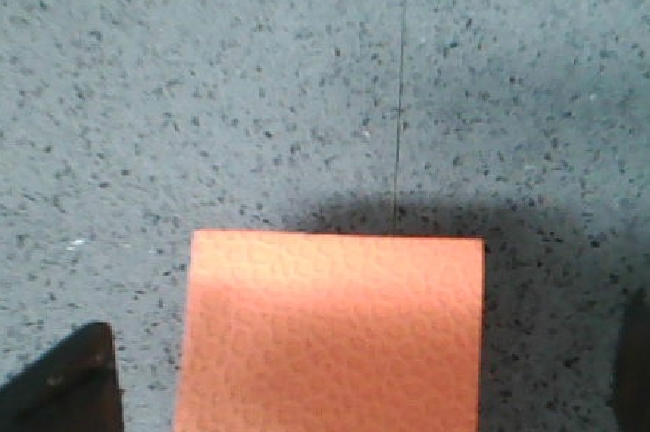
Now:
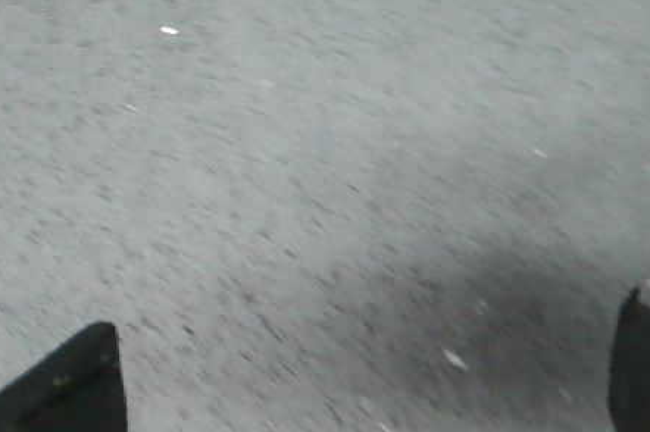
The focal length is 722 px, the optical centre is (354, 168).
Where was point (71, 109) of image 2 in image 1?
[284, 131]
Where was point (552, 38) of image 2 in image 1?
out of view
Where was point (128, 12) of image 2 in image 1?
out of view
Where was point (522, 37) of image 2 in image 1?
out of view
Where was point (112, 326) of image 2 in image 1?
on the gripper
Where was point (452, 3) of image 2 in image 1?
out of view
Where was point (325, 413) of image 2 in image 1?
out of view
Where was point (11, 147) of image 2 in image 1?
[200, 181]
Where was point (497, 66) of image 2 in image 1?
out of view
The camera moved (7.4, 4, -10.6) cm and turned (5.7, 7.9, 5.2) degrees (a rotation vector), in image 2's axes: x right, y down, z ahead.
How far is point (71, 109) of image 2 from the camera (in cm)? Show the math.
Same point in image 1: (284, 131)
Lens distortion: small
Without the rotation = (284, 131) rotated by (-5.7, -7.9, -5.2) degrees = (182, 214)
Disparity in x = 182 - 71 = 111 px
Pixels from centre = 182 - 354 = -172 px
Depth = (focal length × move right - pixels from centre × move ahead) / disparity = (722 × 7.4 - (-172) × (-10.6)) / 111 = (5342.8 - 1823.2) / 111 = 3519.6 / 111 = 31.7 cm
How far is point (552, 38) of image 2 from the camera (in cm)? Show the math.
Same point in image 1: out of view, so can't triangulate
Depth ≈ 34.0 cm
